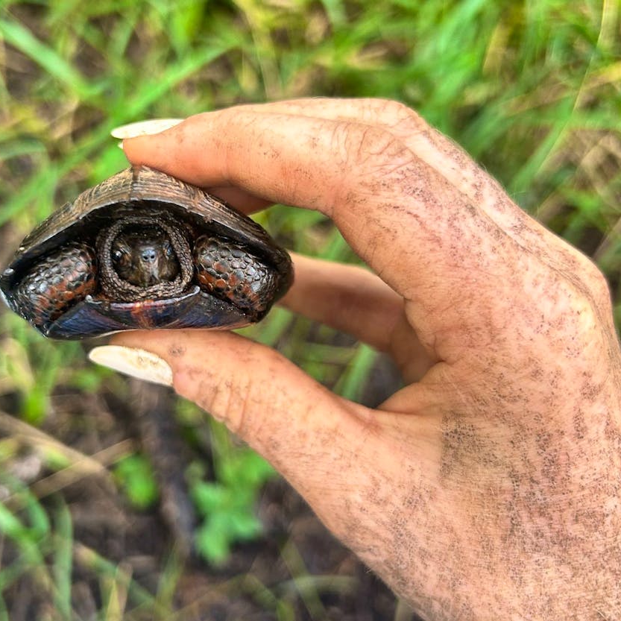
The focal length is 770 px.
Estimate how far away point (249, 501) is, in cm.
21.5
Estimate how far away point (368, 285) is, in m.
0.207
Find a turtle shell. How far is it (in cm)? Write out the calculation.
Location: (153, 306)
Edge pixels: (12, 259), (290, 261)
Size in pixels = √((290 - 12)² + (261 - 259)²) = 278 px
True size ≈ 5.9 cm
Distance = focal length · true size / size in pixels = 770 · 5.9 / 278 = 16.3 cm
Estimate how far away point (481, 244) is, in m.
0.137
